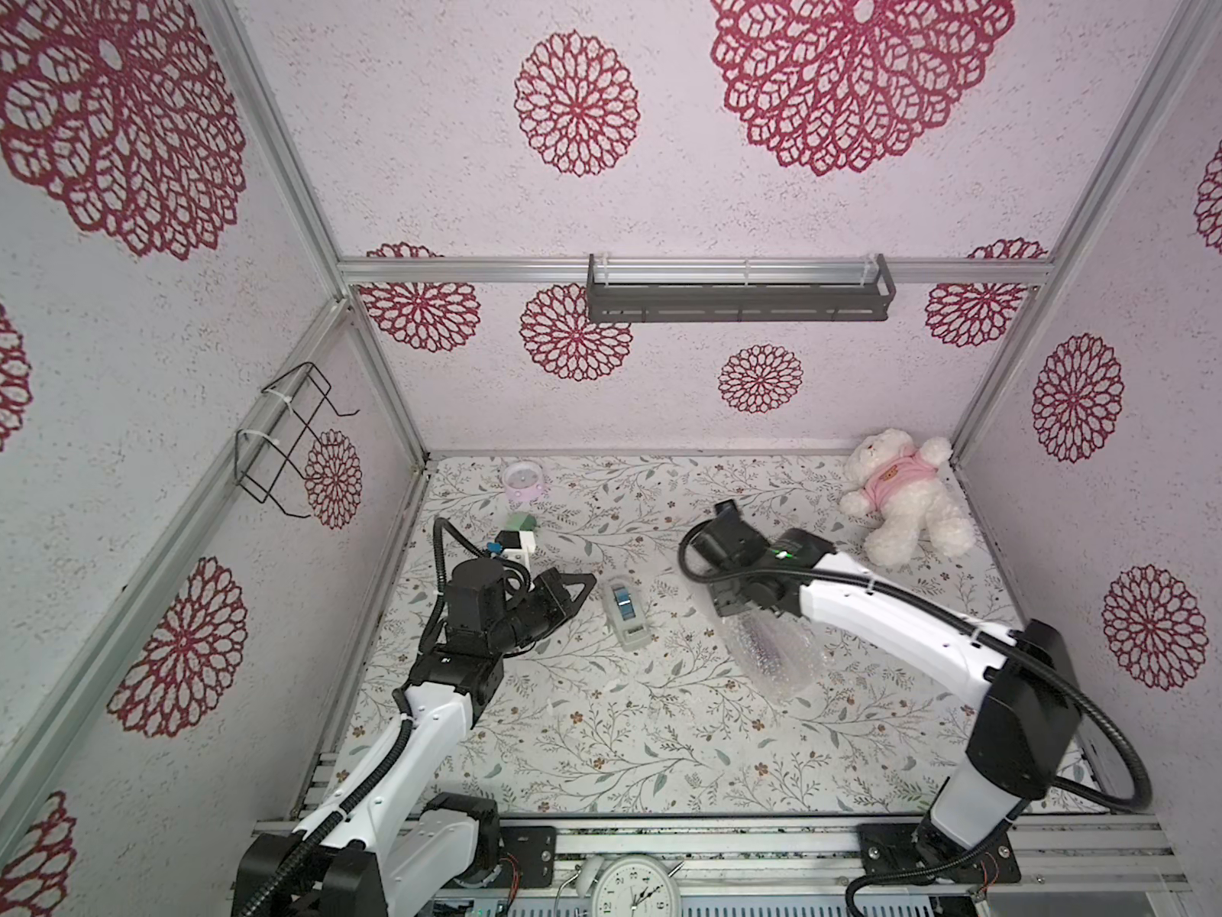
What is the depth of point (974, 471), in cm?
125.0
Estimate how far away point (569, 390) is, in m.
1.159
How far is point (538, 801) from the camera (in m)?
0.805
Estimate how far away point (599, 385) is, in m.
1.149
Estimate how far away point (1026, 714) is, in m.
0.434
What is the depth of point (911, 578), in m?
1.044
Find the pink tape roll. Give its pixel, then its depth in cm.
(526, 485), 115.1 cm
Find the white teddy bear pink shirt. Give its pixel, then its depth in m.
(897, 482), 1.070 m
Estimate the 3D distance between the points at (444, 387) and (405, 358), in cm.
8.6
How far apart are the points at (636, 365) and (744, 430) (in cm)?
28.6
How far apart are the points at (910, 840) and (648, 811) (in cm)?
35.5
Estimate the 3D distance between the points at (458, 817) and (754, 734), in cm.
43.1
